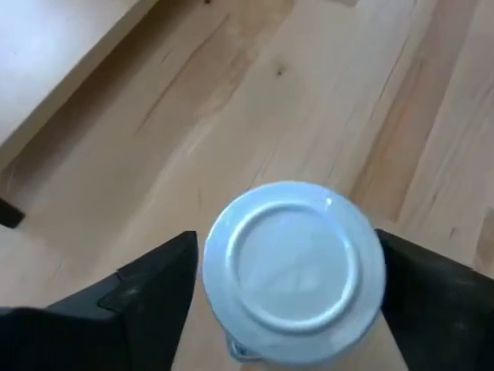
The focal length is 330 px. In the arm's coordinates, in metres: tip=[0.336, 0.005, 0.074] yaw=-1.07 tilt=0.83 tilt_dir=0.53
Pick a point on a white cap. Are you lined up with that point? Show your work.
White cap: pixel (293, 270)
Going straight down, the gripper lands at: (277, 247)
Error right in the image ≈ 0.002 m
Error up in the image ≈ -0.015 m
Image right, in the arm's axes = (cos(yaw), sin(yaw)) = (cos(-1.07), sin(-1.07)) = (0.480, -0.877)
Image up, in the arm's axes = (-sin(yaw), cos(yaw)) = (0.877, 0.480)
Move = error right × image right + error up × image up = 0.002 × (0.480, -0.877) + (-0.015) × (0.877, 0.480) = (-0.012, -0.009) m
Goal = tip + move = (0.336, 0.005) + (-0.012, -0.009) = (0.324, -0.004) m
Distance to move = √((-0.012)² + (-0.009)²) = 0.015 m
Lined up (within 0.02 m)? 0.015 < 0.02, so yes
